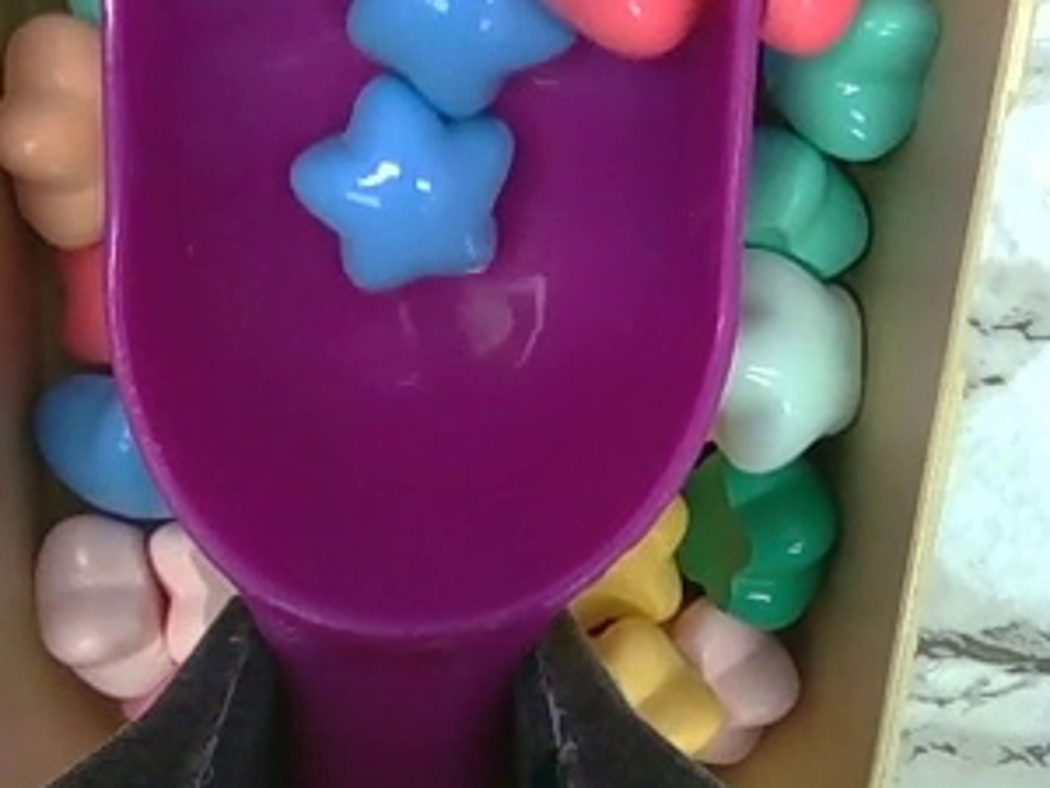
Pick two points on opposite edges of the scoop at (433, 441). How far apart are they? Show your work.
Physical size ≈ 5.2 cm
Edge pixels: (141, 441), (701, 441)
Size in pixels = 701 − 141 = 560 px
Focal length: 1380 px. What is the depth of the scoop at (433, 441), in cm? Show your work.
Depth = focal length × physical size / size in pixels = 1380 × 5.2 / 560 = 12.8 cm
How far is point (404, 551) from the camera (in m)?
0.13
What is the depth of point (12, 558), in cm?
15.5
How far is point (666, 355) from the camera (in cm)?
13.0
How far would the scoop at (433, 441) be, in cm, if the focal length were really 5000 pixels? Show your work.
Depth = focal length × physical size / size in pixels = 5000 × 5.2 / 560 = 46.4 cm
